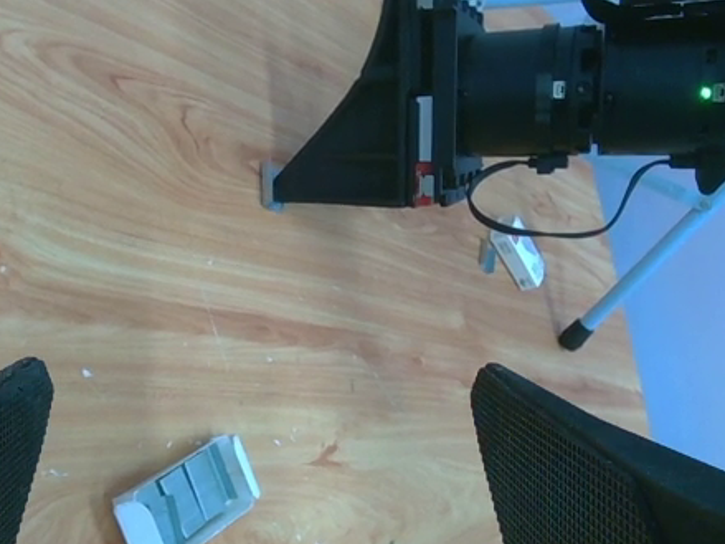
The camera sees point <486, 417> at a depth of 14.6 cm.
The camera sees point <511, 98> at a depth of 31.8 cm.
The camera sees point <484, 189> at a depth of 60.6 cm.
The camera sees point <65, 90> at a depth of 29.5 cm.
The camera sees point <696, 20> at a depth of 30.0 cm.
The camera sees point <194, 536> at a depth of 27.6 cm.
